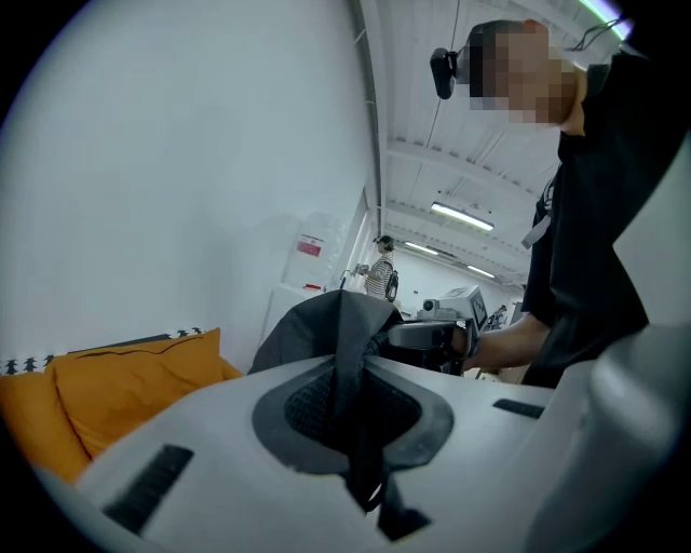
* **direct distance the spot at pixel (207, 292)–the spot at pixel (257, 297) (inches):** 13
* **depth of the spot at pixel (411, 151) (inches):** 68
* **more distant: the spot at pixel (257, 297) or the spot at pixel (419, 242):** spot at pixel (419, 242)
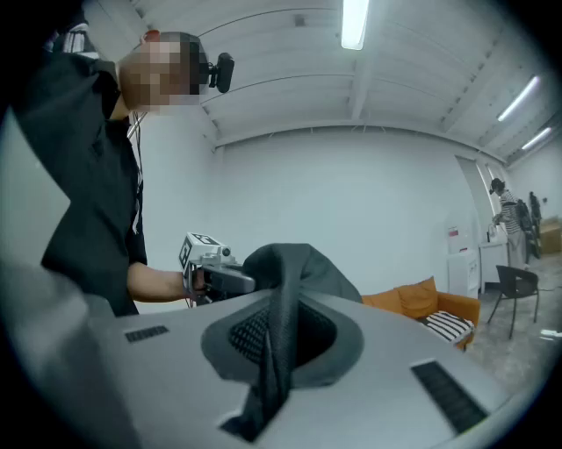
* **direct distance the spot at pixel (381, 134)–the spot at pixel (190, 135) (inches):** 99
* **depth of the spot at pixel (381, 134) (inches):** 57
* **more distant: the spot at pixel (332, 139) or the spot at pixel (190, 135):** spot at pixel (332, 139)
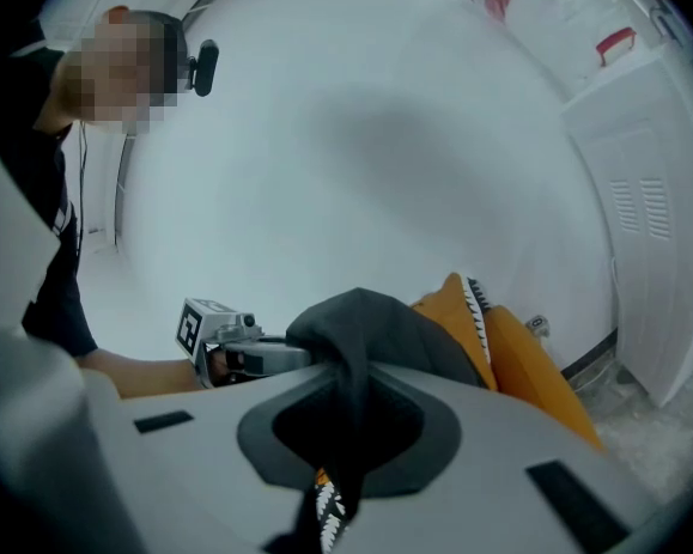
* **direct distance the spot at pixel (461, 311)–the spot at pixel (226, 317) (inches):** 13
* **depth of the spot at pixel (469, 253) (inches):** 15
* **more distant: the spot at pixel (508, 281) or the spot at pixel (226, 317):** spot at pixel (508, 281)
